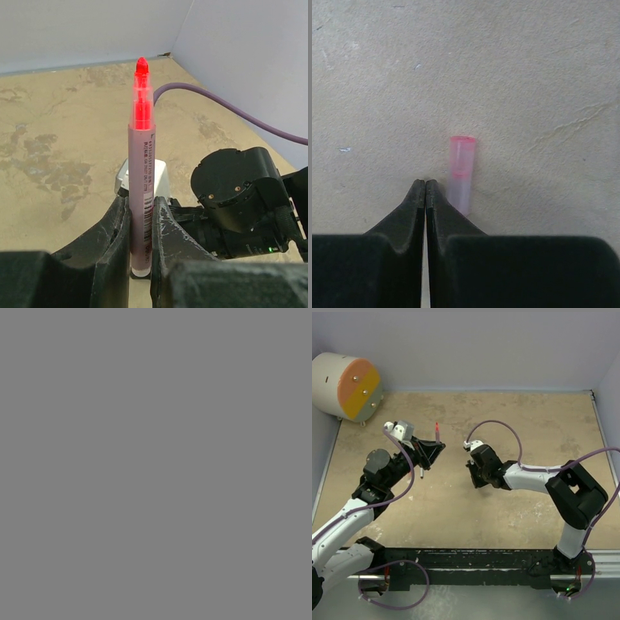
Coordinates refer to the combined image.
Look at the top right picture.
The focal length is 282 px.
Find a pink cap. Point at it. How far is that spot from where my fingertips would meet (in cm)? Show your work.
Where the fingertips would meet: at (425, 185), depth ≈ 15.0 cm
Pink cap: at (460, 173), depth ≈ 14.8 cm
Ahead = object depth - fingertip depth = 14.8 - 15.0 = -0.2 cm
Right of the fingertips ≈ 1.8 cm
Down from the fingertips ≈ -0.6 cm
Straight-line distance = √(ahead² + right² + down²) = √((-0.2)² + 1.8² + (-0.6)²) = 1.9 cm
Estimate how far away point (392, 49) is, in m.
0.138
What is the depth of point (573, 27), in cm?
12.6
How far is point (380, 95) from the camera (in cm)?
14.4
